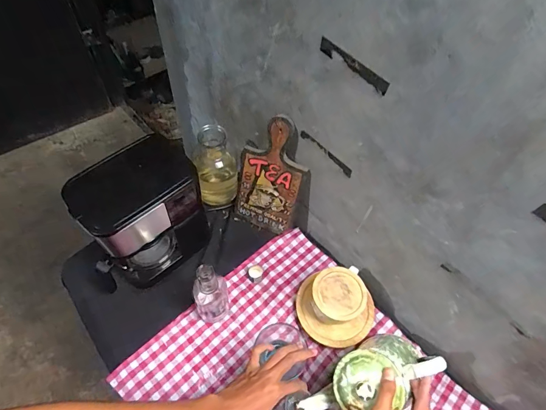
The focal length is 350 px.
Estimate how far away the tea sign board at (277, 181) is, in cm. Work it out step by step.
Edges: (280, 114), (273, 232)
True size ≈ 25.3 cm
Size in pixels = √((280 − 273)² + (232 − 114)²) = 118 px
Distance from the camera = focal length × true size / size in pixels = 350 × 25.3 / 118 = 75.0 cm
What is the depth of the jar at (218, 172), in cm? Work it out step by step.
Edges: (207, 124), (224, 207)
True size ≈ 19.5 cm
Size in pixels = √((224 − 207)² + (207 − 124)²) = 85 px
Distance from the camera = focal length × true size / size in pixels = 350 × 19.5 / 85 = 80.3 cm
